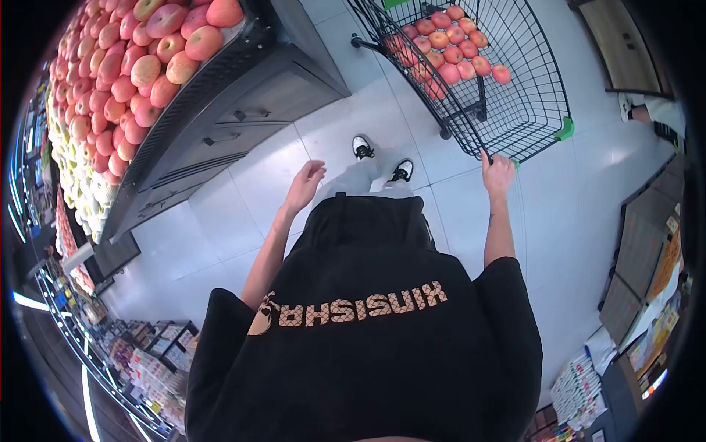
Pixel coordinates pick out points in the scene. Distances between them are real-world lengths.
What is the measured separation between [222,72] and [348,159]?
2.894ft

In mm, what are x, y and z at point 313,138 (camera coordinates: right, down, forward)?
(-236, -472, 1227)

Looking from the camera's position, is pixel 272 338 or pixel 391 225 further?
pixel 391 225

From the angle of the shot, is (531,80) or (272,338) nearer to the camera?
(272,338)

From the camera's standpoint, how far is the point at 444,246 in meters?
1.355

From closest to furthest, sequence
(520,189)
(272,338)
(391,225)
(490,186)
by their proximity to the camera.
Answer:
(272,338)
(391,225)
(490,186)
(520,189)

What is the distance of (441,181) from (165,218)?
97.33 inches

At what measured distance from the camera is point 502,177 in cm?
47.0

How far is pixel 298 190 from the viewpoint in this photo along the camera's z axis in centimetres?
44.2

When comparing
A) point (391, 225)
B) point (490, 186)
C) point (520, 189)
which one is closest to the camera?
point (391, 225)

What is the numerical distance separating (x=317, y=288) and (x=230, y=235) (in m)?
1.596

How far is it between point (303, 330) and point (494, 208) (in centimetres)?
46.6

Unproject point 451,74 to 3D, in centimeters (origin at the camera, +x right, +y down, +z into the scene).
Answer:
(33.5, -50.5, 61.2)

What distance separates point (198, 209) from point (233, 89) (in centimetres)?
155.8

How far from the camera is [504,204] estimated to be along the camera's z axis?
0.450 m

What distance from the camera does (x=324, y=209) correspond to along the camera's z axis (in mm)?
496

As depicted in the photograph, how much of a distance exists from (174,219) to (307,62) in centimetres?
204.9

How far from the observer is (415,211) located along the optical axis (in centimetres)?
49.4

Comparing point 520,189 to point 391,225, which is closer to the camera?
point 391,225

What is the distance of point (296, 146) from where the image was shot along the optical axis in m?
1.269

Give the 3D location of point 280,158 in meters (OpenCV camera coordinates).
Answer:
(-0.454, -0.383, 1.297)

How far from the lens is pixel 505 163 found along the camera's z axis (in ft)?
1.514

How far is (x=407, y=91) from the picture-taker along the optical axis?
3.459 feet
